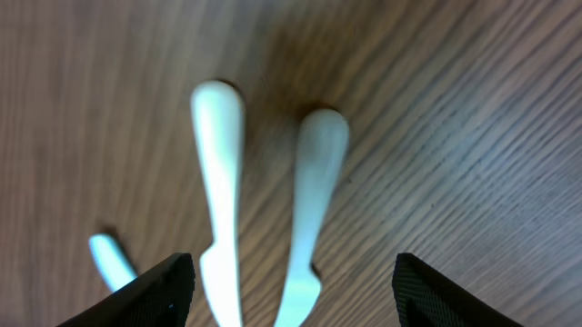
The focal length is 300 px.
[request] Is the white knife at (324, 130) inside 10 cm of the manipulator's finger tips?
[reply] yes
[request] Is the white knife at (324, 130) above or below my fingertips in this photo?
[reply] above
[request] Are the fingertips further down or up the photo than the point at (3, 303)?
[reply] up
